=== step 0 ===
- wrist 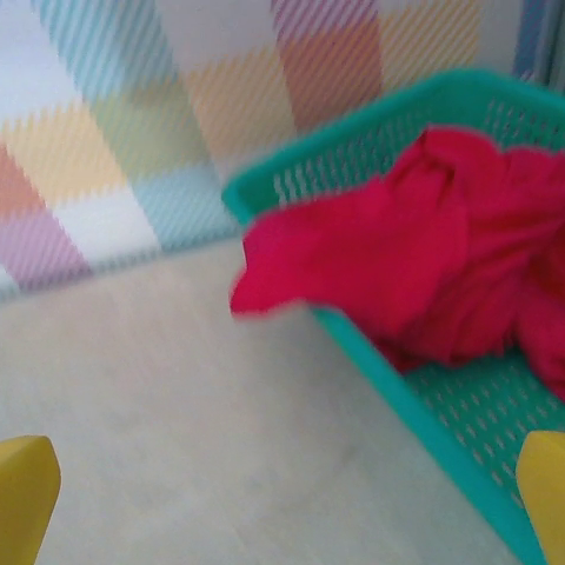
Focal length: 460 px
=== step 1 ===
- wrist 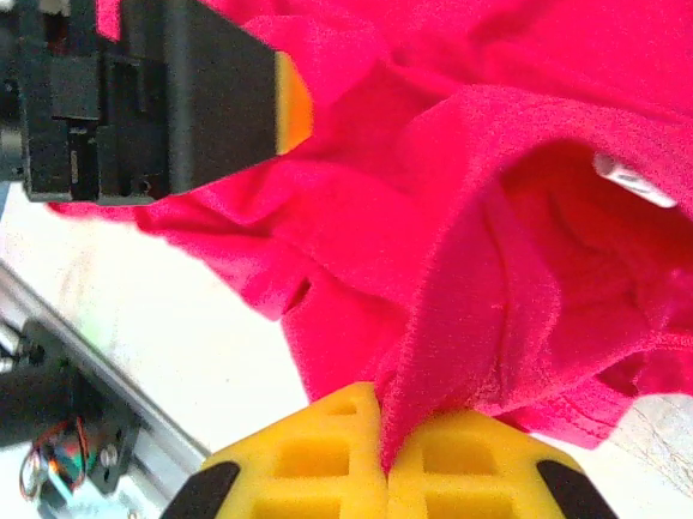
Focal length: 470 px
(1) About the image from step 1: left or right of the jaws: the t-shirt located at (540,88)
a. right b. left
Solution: a
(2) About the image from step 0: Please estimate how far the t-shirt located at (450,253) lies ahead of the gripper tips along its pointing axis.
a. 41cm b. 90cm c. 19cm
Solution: c
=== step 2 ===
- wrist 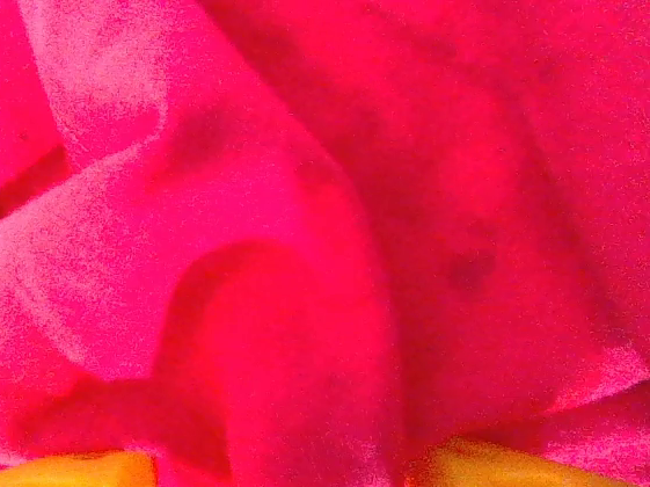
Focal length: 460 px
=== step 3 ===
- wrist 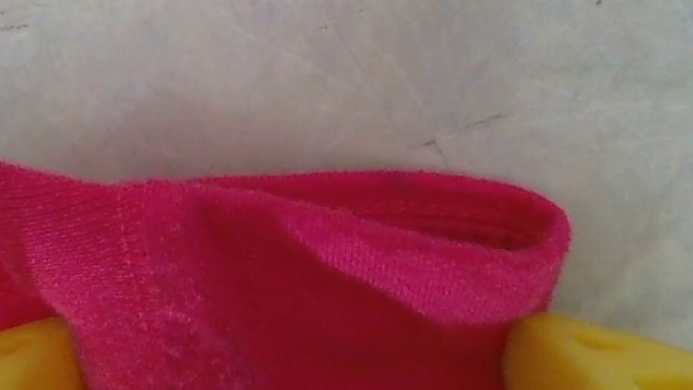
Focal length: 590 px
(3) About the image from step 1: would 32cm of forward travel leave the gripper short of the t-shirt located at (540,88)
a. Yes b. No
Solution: b
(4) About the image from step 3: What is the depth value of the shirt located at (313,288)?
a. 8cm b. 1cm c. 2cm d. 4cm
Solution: a
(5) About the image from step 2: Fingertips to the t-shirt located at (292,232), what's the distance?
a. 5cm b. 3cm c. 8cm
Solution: a
